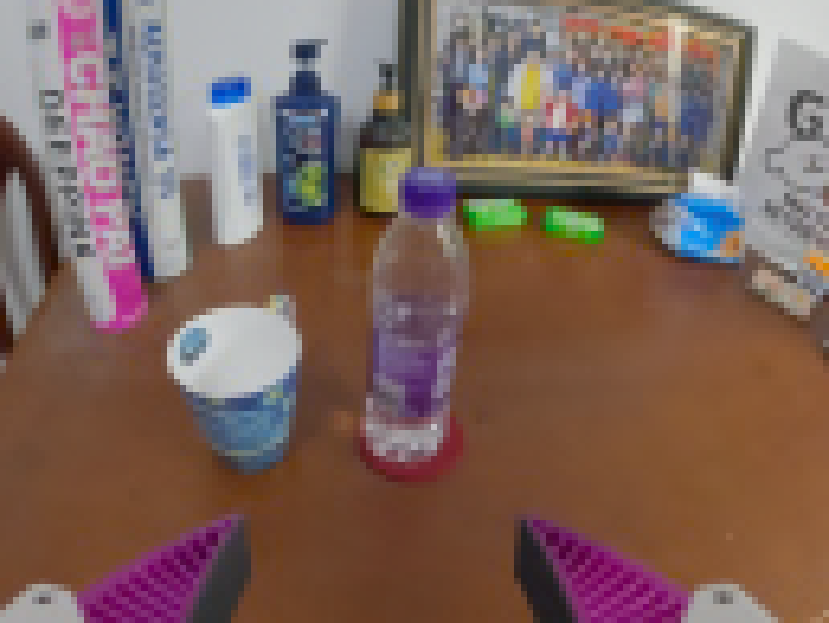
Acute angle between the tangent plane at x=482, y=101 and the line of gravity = 11 deg
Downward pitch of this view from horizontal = 38 deg
